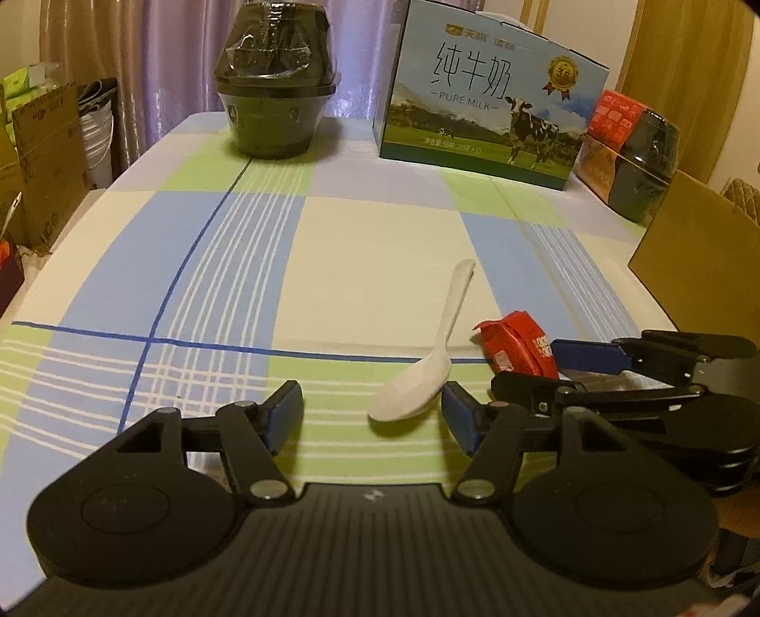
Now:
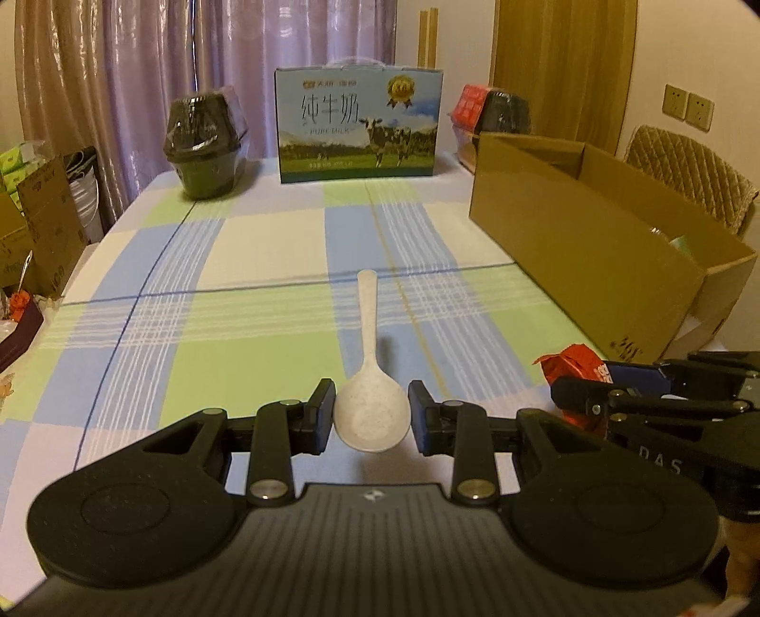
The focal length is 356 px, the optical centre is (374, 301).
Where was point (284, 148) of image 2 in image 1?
[397, 108]
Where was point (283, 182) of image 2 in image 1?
[382, 155]
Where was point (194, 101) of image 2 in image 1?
[281, 7]
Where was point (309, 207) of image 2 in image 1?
[434, 205]
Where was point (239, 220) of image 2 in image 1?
[329, 205]
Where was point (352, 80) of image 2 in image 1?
[510, 43]
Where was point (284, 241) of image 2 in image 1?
[421, 263]
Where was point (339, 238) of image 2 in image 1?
[502, 272]
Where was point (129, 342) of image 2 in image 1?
hidden
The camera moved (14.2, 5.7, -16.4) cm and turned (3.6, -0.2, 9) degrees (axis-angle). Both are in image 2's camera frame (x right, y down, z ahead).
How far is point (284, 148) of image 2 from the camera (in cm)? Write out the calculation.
In image 1: (397, 108)
Lens distortion: too large to triangulate
Depth by eye ≈ 53.1 cm
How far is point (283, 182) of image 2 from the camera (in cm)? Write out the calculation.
In image 1: (382, 155)
Lens distortion: too large to triangulate
Depth by eye ≈ 56.8 cm
